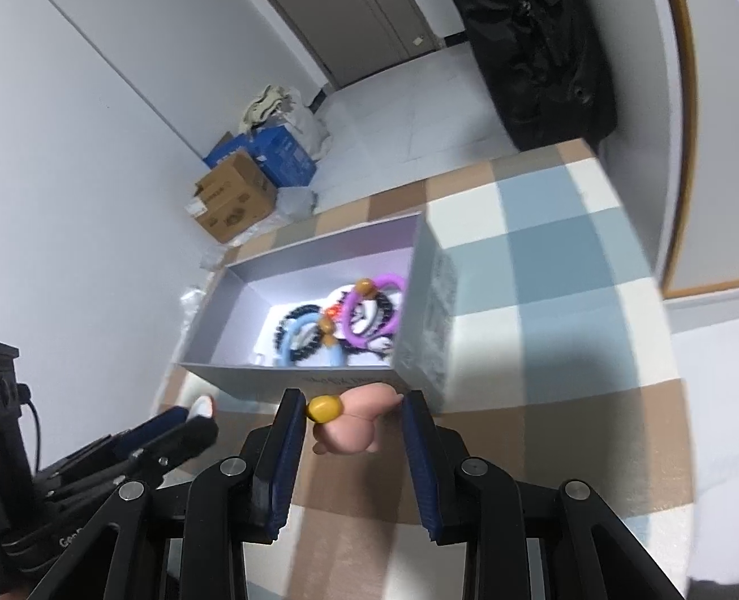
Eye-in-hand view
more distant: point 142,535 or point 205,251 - Point 205,251
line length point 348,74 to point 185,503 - 270cm
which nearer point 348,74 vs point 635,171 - Point 635,171
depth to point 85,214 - 80cm
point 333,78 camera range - 220cm
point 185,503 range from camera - 6cm
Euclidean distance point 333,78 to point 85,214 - 205cm
